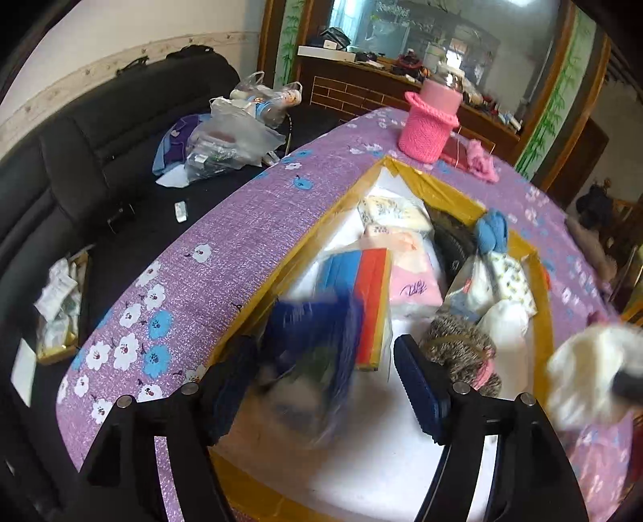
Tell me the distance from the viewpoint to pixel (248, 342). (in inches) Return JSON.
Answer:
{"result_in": 4.0}
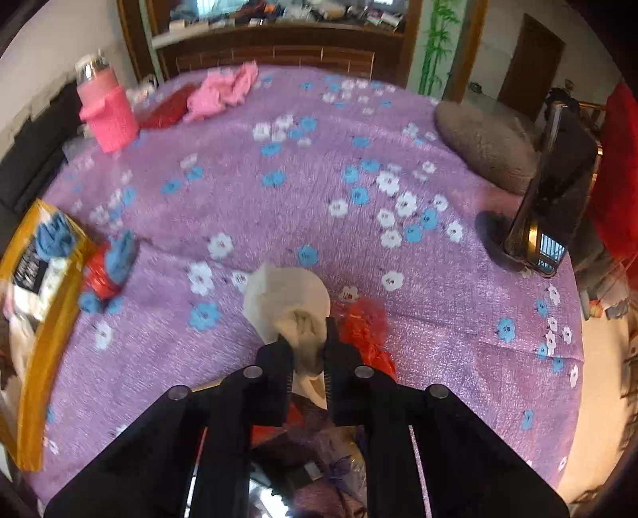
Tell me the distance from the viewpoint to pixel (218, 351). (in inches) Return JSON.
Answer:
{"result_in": 6.2}
